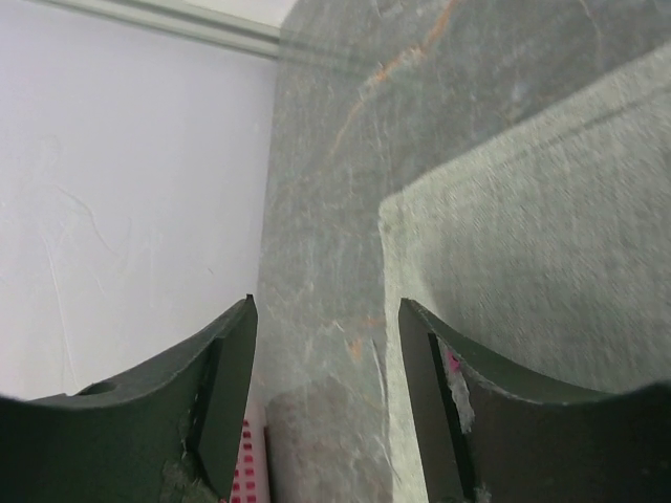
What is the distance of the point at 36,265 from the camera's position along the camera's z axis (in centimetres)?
44.9

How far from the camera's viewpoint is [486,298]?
0.134 m

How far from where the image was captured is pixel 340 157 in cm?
26.4

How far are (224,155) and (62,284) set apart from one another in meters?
0.238

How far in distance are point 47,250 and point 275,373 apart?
29.7cm

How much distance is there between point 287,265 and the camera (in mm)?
360

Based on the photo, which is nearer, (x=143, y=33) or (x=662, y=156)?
(x=662, y=156)

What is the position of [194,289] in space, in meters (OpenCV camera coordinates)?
(-0.175, 0.047, 0.515)

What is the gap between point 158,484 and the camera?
2.67 inches

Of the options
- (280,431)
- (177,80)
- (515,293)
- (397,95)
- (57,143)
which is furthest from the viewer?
(177,80)

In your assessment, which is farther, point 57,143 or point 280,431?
point 57,143

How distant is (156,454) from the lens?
65 mm

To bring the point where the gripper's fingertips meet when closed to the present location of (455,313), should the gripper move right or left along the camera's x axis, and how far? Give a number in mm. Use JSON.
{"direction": "right", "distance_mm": 46}

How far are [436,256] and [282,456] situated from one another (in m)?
0.262

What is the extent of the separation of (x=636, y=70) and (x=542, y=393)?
3.17 inches

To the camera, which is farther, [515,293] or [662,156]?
[515,293]

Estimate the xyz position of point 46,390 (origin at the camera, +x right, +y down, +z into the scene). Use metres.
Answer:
(-0.334, 0.160, 0.471)

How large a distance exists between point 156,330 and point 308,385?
29.5cm

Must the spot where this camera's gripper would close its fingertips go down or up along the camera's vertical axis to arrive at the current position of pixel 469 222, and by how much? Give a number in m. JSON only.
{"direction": "up", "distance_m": 0.031}

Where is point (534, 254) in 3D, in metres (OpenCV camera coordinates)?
(0.058, 0.000, 0.118)

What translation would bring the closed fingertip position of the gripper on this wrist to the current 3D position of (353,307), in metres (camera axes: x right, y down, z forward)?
(0.013, 0.010, 0.083)

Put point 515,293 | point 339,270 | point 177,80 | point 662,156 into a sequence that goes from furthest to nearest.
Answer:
point 177,80 > point 339,270 > point 515,293 > point 662,156

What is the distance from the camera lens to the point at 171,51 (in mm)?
466

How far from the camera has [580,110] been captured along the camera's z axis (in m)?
0.108

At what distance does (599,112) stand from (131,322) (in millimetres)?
516

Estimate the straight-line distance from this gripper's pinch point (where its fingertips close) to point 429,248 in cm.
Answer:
4.8

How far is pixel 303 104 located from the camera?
1.132ft
